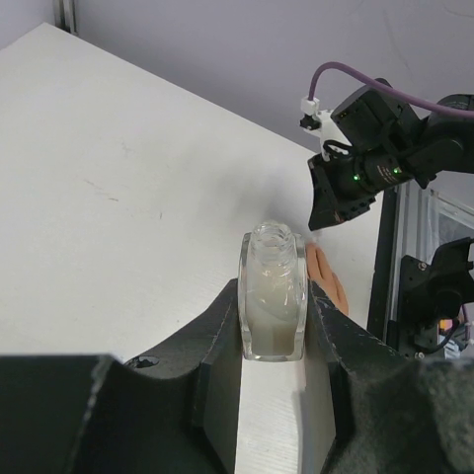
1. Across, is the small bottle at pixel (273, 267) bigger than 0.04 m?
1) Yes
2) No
2) No
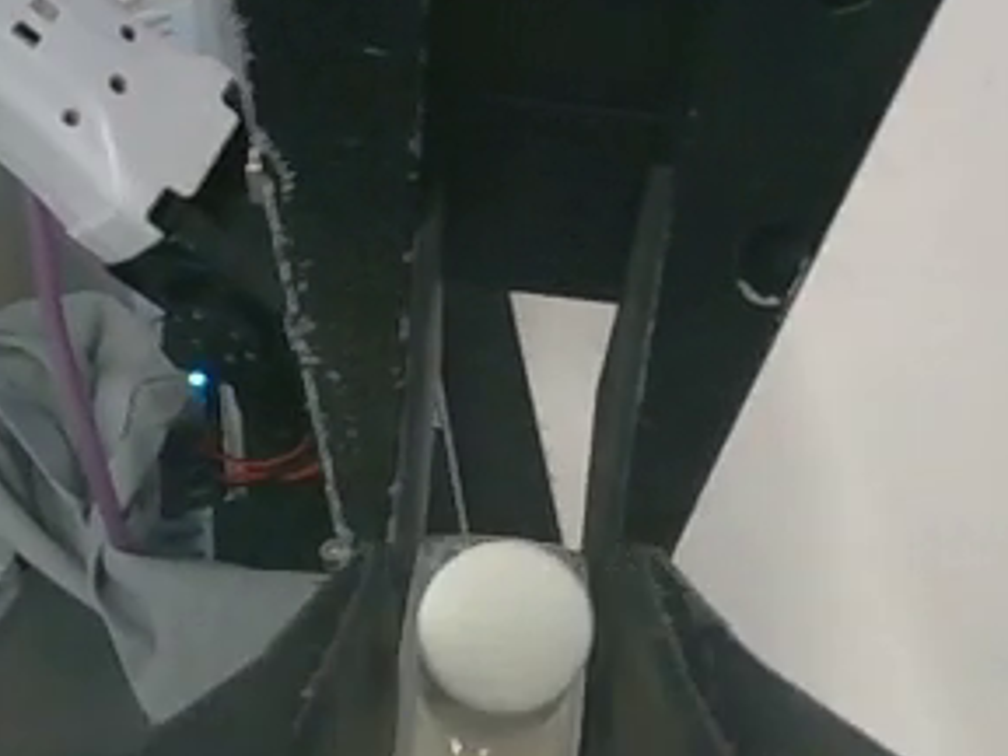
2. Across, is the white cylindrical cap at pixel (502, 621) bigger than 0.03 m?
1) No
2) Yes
1) No
